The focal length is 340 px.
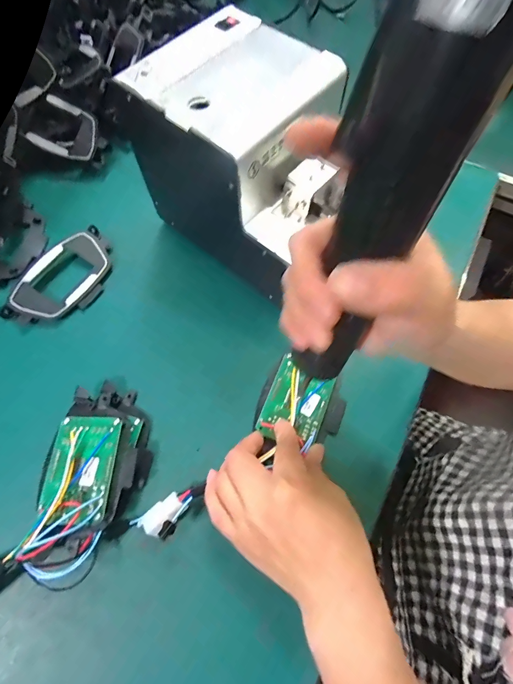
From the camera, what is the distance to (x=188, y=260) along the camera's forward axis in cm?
41.0

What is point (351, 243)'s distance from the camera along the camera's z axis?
149 mm

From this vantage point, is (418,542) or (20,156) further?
(20,156)

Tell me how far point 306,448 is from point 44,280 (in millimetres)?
296

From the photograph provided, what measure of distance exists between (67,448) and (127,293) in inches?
7.49

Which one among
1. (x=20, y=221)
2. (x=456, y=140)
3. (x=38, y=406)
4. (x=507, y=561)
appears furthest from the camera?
(x=20, y=221)

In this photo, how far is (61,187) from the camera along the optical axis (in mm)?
389

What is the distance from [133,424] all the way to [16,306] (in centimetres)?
16.9

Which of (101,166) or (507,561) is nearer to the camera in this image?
(507,561)

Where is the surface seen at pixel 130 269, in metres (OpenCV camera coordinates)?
(-0.147, -0.085, 0.396)

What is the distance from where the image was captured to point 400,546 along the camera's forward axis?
31.2cm

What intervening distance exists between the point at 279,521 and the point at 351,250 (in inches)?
6.22

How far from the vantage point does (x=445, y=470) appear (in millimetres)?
318

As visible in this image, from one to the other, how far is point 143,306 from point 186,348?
7.0cm

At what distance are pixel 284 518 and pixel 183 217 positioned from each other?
0.284 metres

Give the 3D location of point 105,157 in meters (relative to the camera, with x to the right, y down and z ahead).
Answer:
(-0.179, -0.219, 0.401)

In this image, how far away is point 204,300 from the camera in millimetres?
416

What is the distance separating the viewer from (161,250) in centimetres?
40.3

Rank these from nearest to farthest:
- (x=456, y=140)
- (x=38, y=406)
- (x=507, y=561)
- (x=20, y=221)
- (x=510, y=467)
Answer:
(x=456, y=140), (x=507, y=561), (x=510, y=467), (x=38, y=406), (x=20, y=221)

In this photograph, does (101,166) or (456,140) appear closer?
(456,140)

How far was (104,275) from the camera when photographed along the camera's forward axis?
34.3cm

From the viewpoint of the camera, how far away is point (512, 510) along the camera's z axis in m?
0.222

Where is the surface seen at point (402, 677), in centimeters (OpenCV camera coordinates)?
(7.8, 18.0, 18.1)
